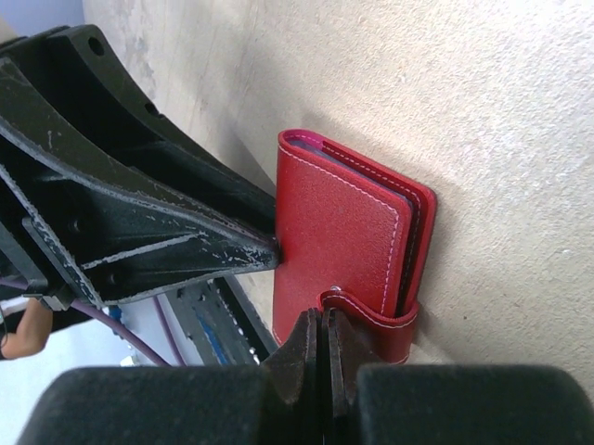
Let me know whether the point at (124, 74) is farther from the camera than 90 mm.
yes
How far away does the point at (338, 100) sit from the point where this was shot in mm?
approx. 152 mm
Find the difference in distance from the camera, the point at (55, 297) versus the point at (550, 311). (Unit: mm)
approx. 75 mm
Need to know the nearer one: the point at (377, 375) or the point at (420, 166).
the point at (377, 375)
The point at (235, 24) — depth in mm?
approx. 205 mm
